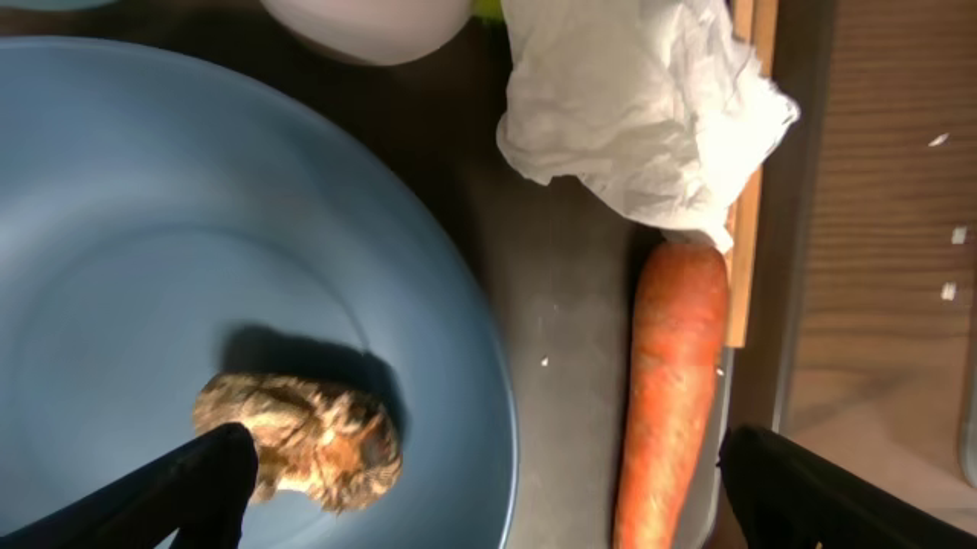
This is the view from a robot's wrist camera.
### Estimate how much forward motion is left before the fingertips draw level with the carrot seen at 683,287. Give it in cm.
6.7 cm

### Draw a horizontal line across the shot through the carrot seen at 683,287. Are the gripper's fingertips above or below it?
below

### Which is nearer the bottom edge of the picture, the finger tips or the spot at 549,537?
the spot at 549,537

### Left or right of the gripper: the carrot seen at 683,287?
right

